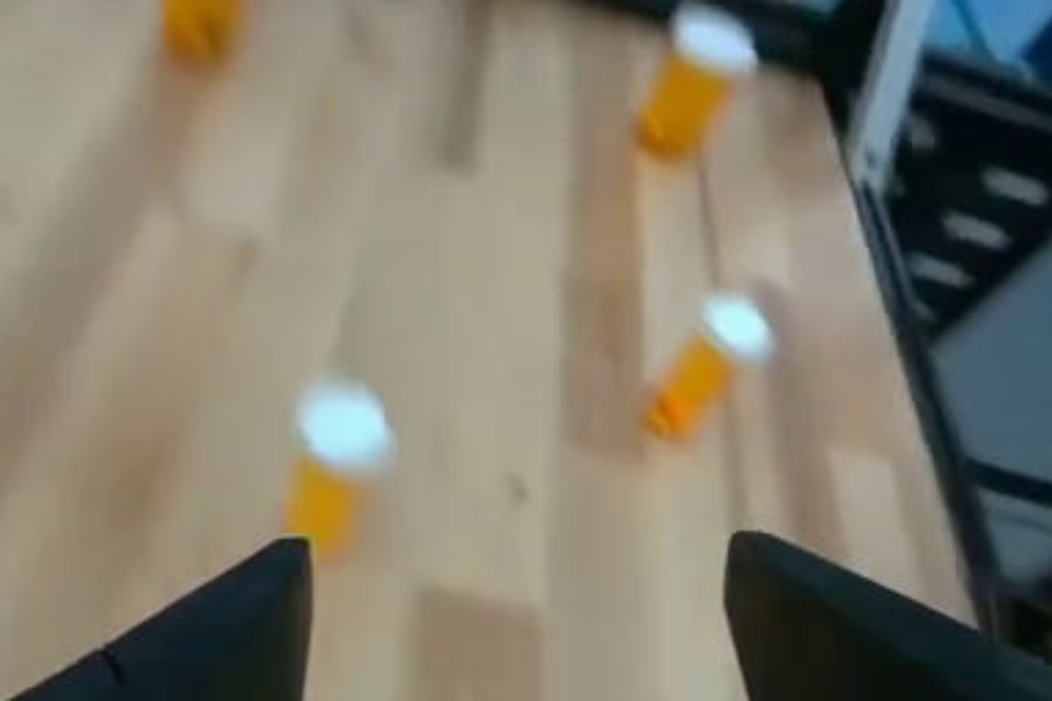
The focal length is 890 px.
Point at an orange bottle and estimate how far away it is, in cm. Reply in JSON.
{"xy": [732, 345], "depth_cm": 32.8}
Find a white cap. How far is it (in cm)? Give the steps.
Location: (347, 435)
Edges: (306, 442), (382, 417)
Span in the image = sqrt((382 - 306)**2 + (442 - 417)**2) = 80 px
Actual span ~ 2.4 cm
Distance = focal length * actual span / span in the image = 890 * 2.4 / 80 = 26.7 cm
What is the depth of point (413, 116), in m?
0.465
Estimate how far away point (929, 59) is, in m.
0.625
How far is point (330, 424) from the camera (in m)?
0.258
